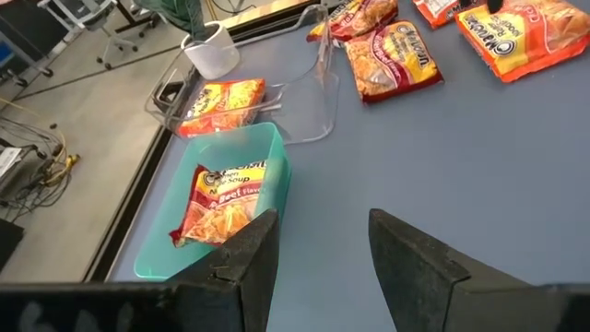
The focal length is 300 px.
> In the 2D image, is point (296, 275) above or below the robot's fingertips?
Below.
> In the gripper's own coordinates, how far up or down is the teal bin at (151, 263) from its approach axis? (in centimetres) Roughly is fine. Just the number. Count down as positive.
14
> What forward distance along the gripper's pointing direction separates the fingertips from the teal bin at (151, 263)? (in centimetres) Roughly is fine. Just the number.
16
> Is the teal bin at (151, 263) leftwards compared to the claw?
Yes.
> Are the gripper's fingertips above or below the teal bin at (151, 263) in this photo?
Above.
